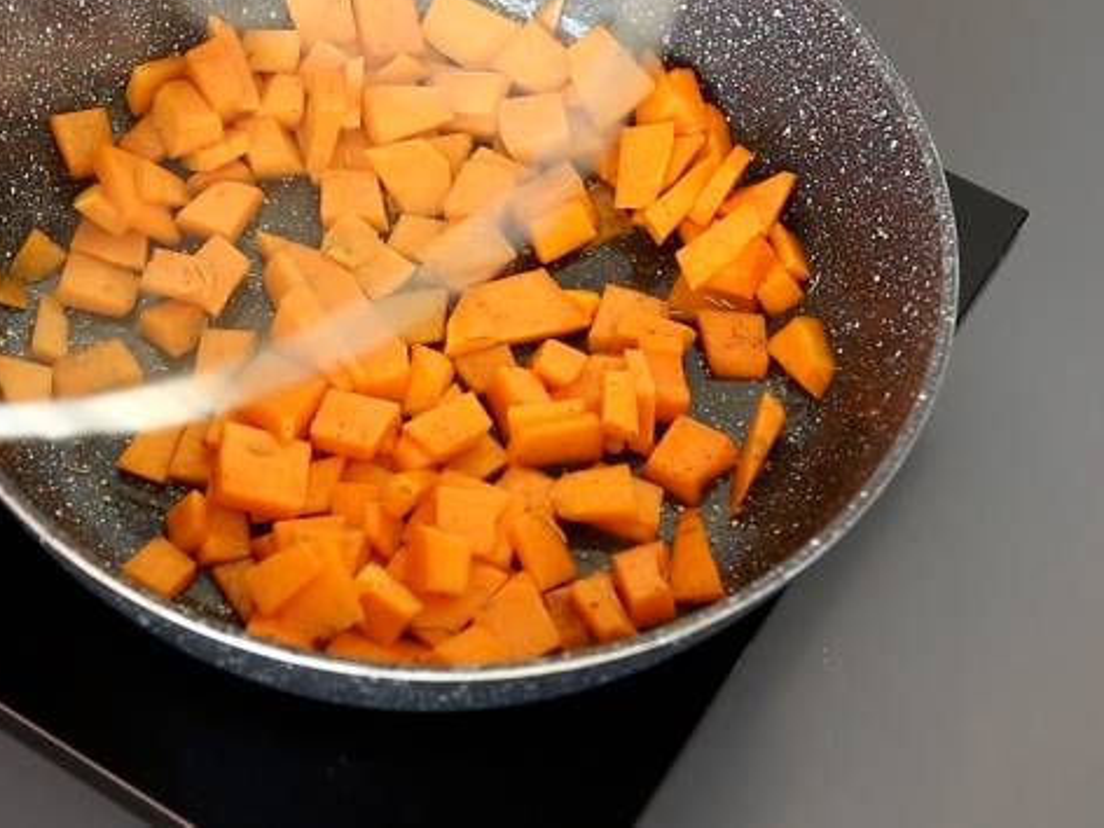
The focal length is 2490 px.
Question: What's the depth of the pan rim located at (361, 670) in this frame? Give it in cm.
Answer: I'd estimate 57.3 centimetres.

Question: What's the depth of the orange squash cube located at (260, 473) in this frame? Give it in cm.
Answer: I'd estimate 64.8 centimetres.

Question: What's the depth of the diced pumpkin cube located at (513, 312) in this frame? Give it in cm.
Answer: I'd estimate 69.4 centimetres.

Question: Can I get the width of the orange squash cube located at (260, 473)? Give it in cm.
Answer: About 2.5 centimetres, judging by the image.

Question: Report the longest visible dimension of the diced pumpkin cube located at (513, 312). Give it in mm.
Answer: About 37 millimetres.

